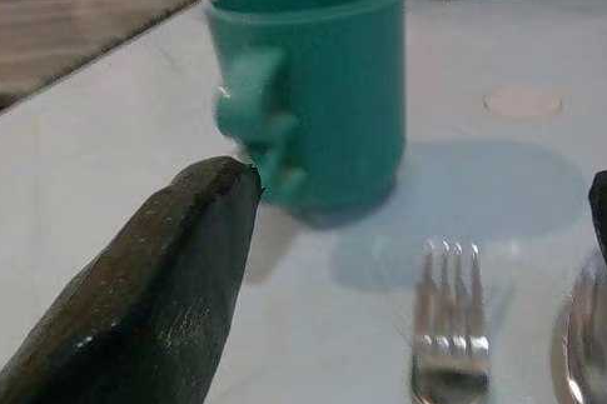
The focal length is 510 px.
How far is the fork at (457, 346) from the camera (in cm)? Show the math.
True span: about 2.3 cm
Edge pixels: (412, 345), (488, 348)
Span in pixels = sqrt((488 - 412)^2 + (348 - 345)^2) = 76 px
Depth = focal length * true span / span in pixels = 510 * 2.3 / 76 = 15.4 cm
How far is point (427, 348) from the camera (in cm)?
15.5
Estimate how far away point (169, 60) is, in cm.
43.4
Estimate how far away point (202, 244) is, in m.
0.07
